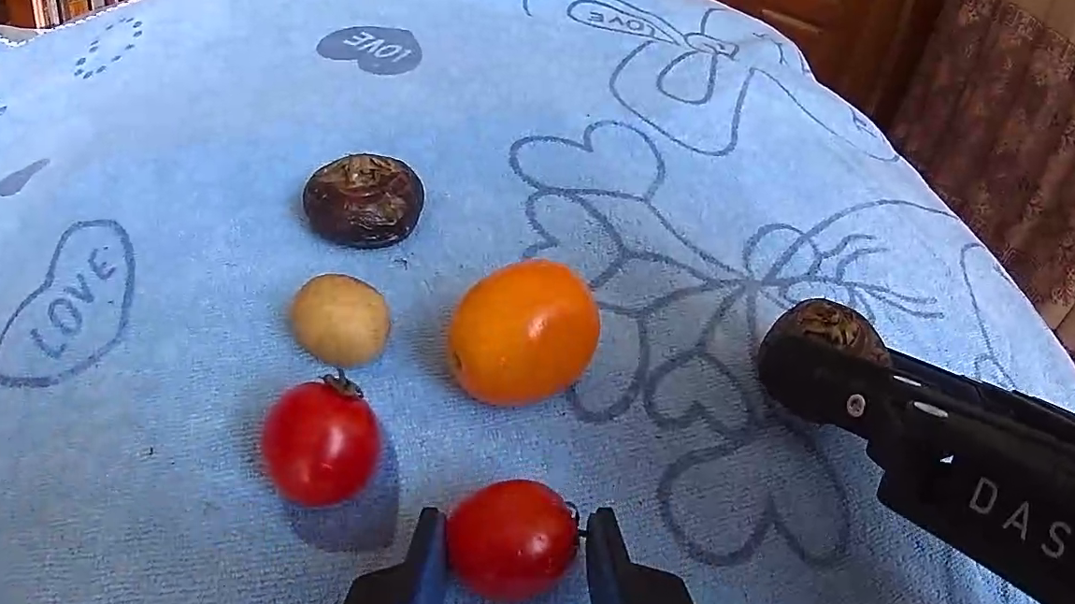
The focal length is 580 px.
The red tomato at [510, 539] measures 2.7 cm across.
The camera is separated from the small tan fruit at [339, 316] by 14.7 cm.
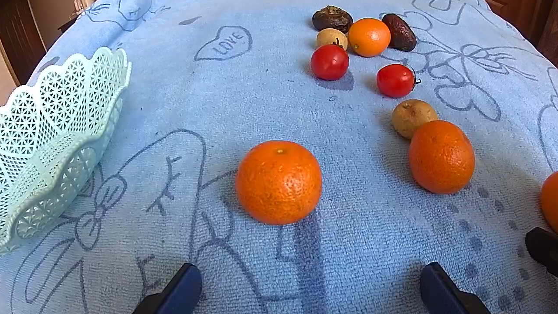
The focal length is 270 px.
The smooth orange at [279, 175] measures 3.7 cm across.
The camera is separated from the smaller orange at [368, 36] by 20.1 cm.
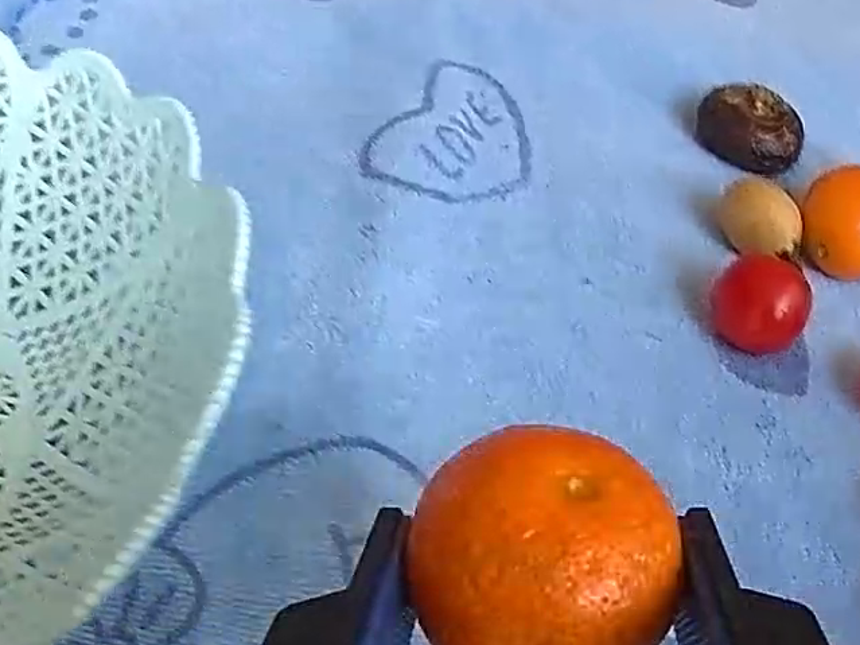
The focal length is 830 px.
The dark fruit at [744, 121] measures 4.2 cm across.
The camera is separated from the dark fruit at [744, 121] by 29.4 cm.
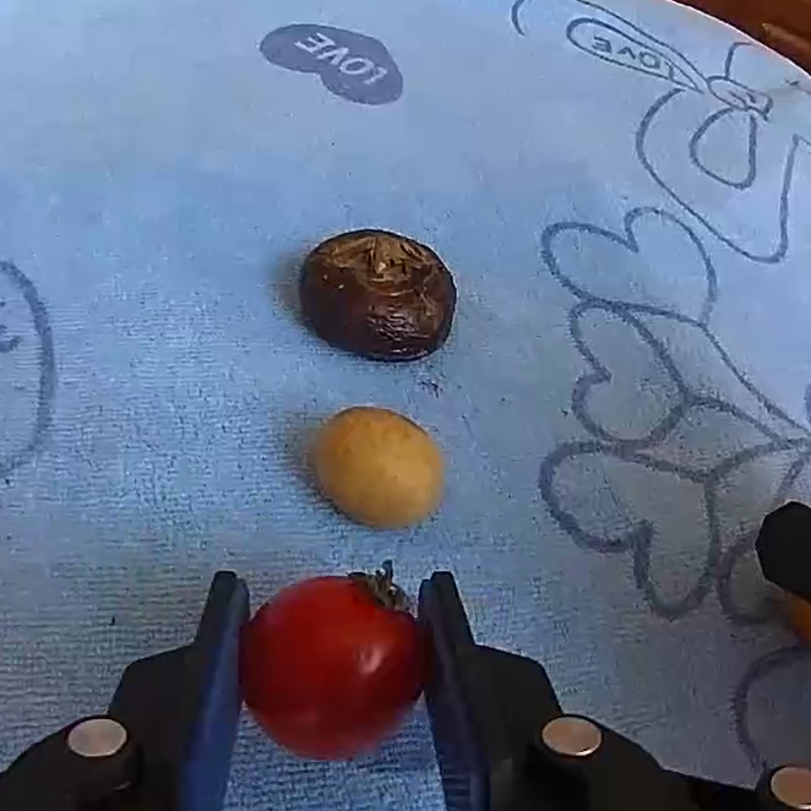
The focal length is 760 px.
The dark brown fruit at [380, 293] measures 4.2 cm across.
The camera is separated from the dark brown fruit at [380, 293] by 19.0 cm.
